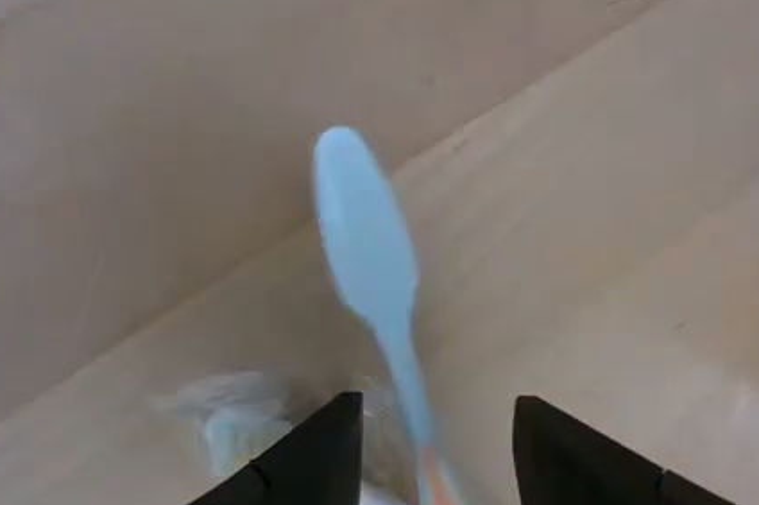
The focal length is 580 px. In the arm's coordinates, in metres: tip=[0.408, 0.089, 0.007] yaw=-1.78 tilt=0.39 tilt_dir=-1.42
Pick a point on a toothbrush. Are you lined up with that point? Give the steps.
Toothbrush: at (387, 330)
Going straight down, the gripper lands at: (418, 403)
Offset right in the image ≈ -0.006 m
Offset up in the image ≈ 0.016 m
Image right, in the arm's axes = (cos(yaw), sin(yaw)) = (cos(-1.78), sin(-1.78)) = (-0.208, -0.978)
Image up, in the arm's axes = (-sin(yaw), cos(yaw)) = (0.978, -0.208)
Move = offset right · image right + offset up · image up = -0.006 · (-0.208, -0.978) + 0.016 · (0.978, -0.208) = (0.017, 0.003) m
Target = tip + move = (0.408, 0.089) + (0.017, 0.003) = (0.425, 0.092) m
Length of the move = √(0.017² + 0.003²) = 0.017 m
Lined up (within 0.02 m)? 0.017 < 0.02, so yes
